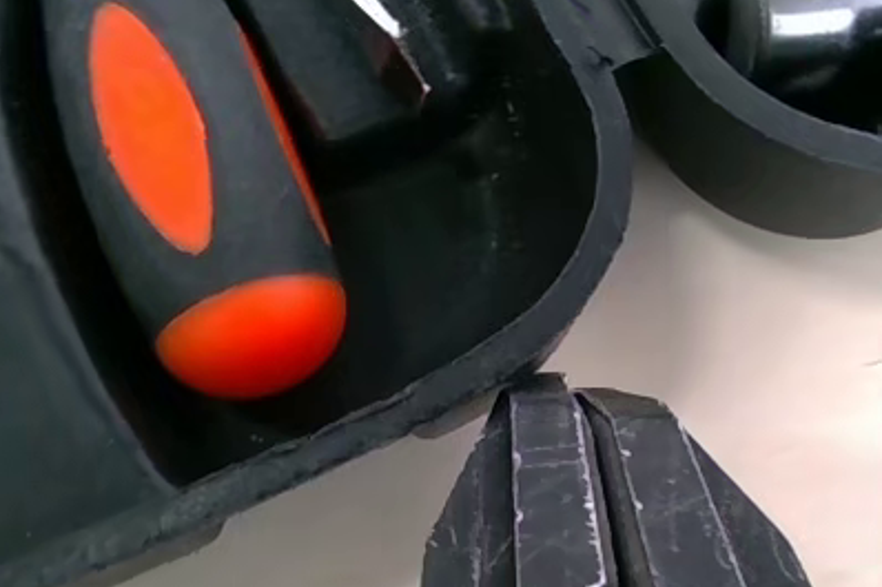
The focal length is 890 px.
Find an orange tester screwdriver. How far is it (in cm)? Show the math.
Location: (196, 187)
Edges: (70, 148), (261, 75)
Apparent span = √((261 − 70)² + (148 − 75)²) = 204 px
Real span ≈ 2.4 cm
Depth = focal length × real span / apparent span = 890 × 2.4 / 204 = 10.5 cm
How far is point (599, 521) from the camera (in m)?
0.071
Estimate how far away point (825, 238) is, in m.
0.129
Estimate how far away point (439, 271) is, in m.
0.125
